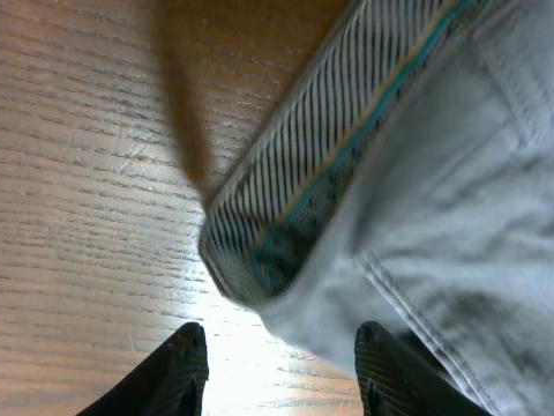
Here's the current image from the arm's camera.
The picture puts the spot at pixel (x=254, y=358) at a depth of 16 centimetres.
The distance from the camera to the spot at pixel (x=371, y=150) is 11 centimetres.
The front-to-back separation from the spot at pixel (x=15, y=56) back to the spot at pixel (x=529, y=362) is 7 centimetres.
